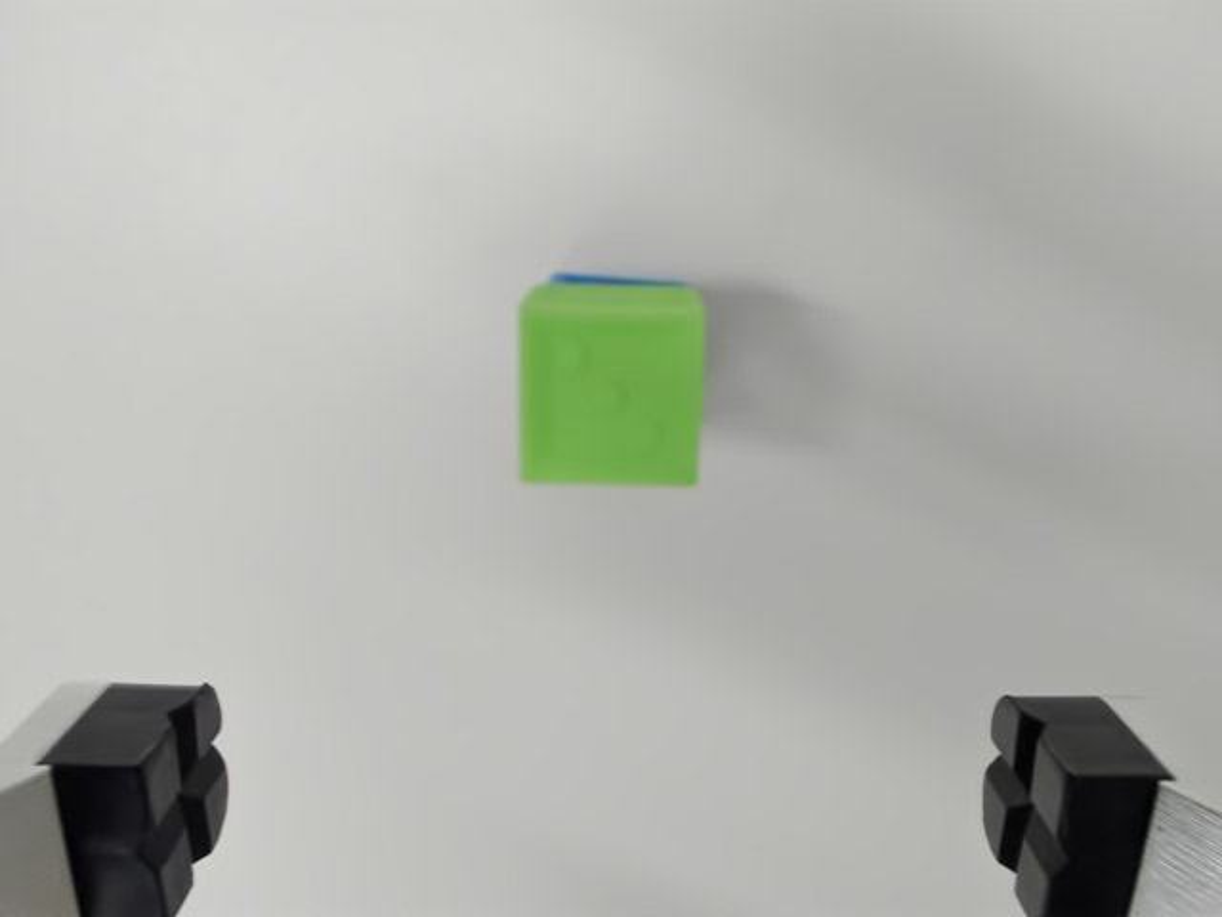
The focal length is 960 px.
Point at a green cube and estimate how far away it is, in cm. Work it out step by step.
Position in the image: (613, 352)
Opposite edges: (522, 383), (701, 383)
Apparent size = 701 - 522 = 179 px
Physical size: about 5.3 cm
Depth = focal length * physical size / apparent size = 960 * 5.3 / 179 = 28.4 cm
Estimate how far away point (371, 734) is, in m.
0.430
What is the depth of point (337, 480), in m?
0.398
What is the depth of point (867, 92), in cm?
35.6
